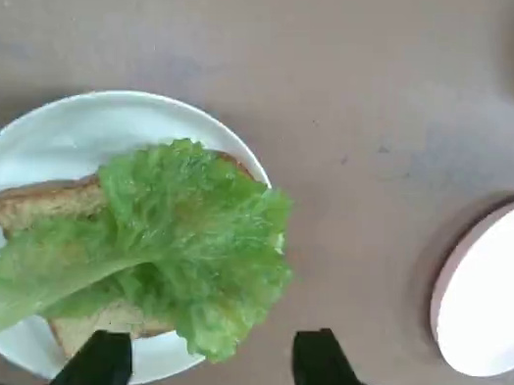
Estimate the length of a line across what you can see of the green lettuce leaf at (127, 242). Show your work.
Real size ≈ 14.1 cm
Opposite edges: (25, 231), (283, 259)
Size in pixels = √((283 − 25)² + (259 − 231)²) = 260 px
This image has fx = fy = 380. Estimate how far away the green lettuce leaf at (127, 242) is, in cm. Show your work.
Distance = focal length × real size ÷ size in pixels = 380 × 14.1 ÷ 260 = 20.6 cm
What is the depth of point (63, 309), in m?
0.209
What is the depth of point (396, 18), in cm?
24.1
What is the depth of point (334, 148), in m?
0.258
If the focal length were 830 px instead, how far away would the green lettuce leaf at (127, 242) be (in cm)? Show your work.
Distance = focal length × real size ÷ size in pixels = 830 × 14.1 ÷ 260 = 45.0 cm
